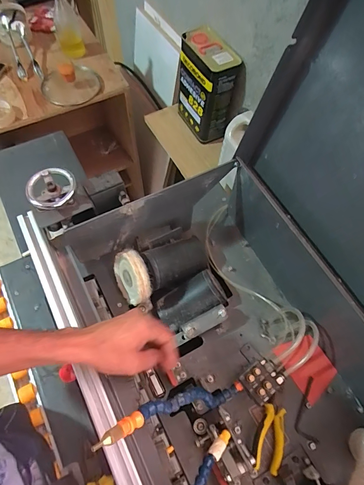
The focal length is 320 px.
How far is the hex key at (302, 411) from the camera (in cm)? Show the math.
Edge pixels: (309, 377), (315, 446)
Physical span ≈ 12.3 cm
Apparent span = √((315 - 309)² + (446 - 377)²) = 69 px
Depth = focal length · physical span / apparent span = 320 · 12.3 / 69 = 57.0 cm
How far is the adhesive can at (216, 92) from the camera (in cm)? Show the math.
Edge pixels: (208, 26), (204, 143)
Physical span ≈ 32.9 cm
Apparent span = √((208 - 204)² + (143 - 26)²) = 117 px
Depth = focal length · physical span / apparent span = 320 · 32.9 / 117 = 90.0 cm
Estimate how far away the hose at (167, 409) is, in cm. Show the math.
Edge pixels: (104, 433), (241, 383)
Physical span ≈ 19.5 cm
Apparent span = √((241 - 104)² + (433 - 383)²) = 146 px
Depth = focal length · physical span / apparent span = 320 · 19.5 / 146 = 42.7 cm
